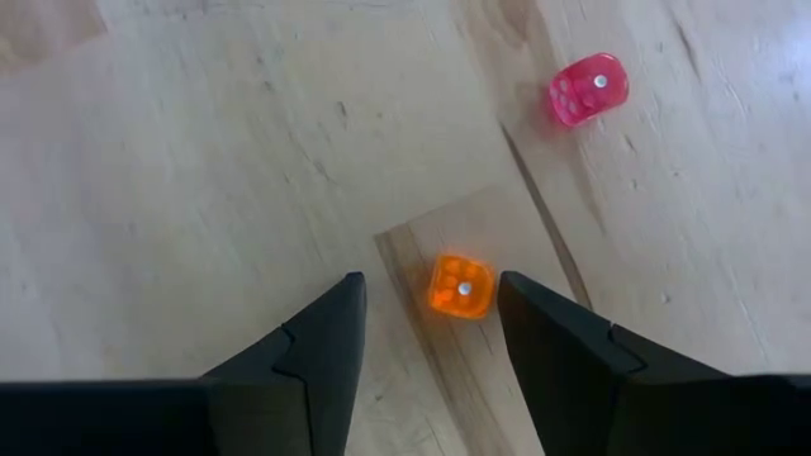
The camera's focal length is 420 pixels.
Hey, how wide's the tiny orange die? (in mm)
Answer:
16
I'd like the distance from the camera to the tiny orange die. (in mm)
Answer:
106
